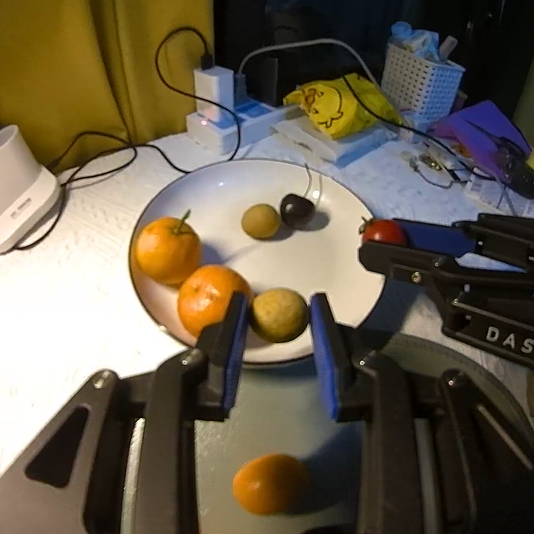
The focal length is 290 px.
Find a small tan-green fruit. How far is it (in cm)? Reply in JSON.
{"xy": [280, 309], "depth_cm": 11.0}
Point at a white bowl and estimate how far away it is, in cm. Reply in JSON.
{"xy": [312, 260], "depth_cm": 21.4}
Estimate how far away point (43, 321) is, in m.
0.16
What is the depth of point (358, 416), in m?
0.06
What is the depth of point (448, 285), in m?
0.11
